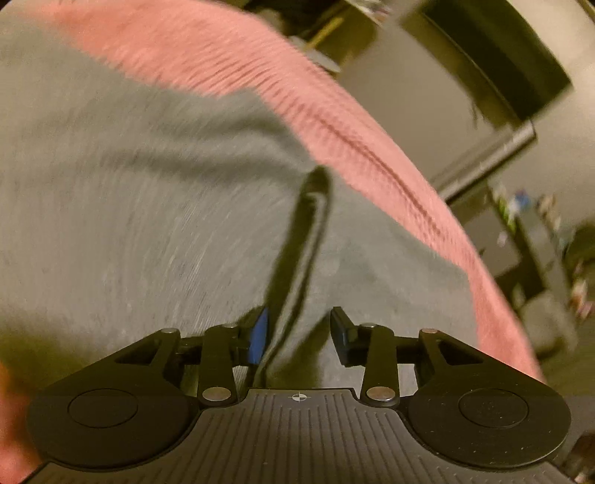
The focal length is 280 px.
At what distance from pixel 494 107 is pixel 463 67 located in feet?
1.094

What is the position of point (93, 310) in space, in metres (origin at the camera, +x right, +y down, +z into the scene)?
(-0.092, 0.029, 0.096)

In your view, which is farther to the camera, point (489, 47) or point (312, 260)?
point (489, 47)

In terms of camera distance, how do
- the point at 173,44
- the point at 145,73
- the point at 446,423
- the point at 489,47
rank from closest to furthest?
the point at 446,423, the point at 145,73, the point at 173,44, the point at 489,47

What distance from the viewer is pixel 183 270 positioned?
13.6 cm

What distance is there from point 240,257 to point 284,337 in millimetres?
55

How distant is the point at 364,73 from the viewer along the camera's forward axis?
1596 mm

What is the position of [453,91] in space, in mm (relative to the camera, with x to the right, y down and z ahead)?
(1015, -1010, 1385)

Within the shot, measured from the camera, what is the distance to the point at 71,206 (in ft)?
0.349

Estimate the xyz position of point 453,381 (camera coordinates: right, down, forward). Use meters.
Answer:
(0.042, 0.037, 0.060)

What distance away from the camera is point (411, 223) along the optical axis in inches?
14.77

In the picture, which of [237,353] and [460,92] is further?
[460,92]

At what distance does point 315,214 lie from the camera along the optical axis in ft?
0.645

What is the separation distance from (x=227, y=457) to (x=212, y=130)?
0.637 ft

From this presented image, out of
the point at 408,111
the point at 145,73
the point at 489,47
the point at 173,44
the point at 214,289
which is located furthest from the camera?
the point at 408,111

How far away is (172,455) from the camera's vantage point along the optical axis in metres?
0.038

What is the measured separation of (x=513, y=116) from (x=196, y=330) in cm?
198.8

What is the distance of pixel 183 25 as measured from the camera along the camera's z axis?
0.960 feet

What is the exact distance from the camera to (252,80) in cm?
30.9

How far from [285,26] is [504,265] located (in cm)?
198.4

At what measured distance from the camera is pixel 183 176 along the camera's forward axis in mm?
160

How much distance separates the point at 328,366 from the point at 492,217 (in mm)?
1542

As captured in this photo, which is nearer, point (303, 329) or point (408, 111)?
point (303, 329)
